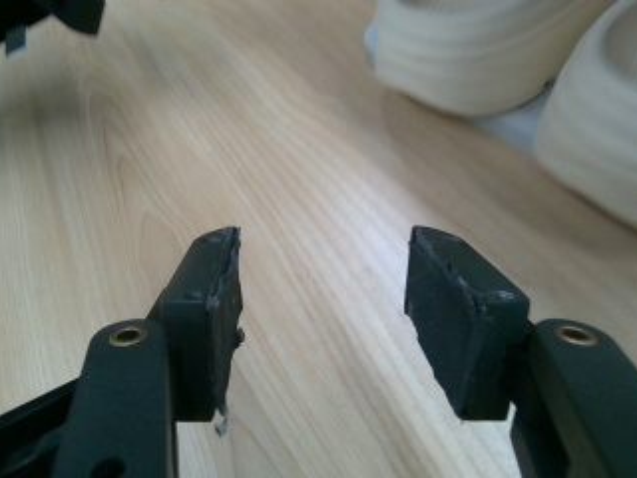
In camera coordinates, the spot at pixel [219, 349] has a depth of 74 mm.
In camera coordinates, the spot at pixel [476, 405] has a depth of 78 mm.
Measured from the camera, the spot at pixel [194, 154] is 261 mm away.
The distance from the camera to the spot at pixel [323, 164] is 234 mm.
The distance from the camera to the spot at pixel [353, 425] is 163 mm.
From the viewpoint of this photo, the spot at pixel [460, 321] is 78 mm away.
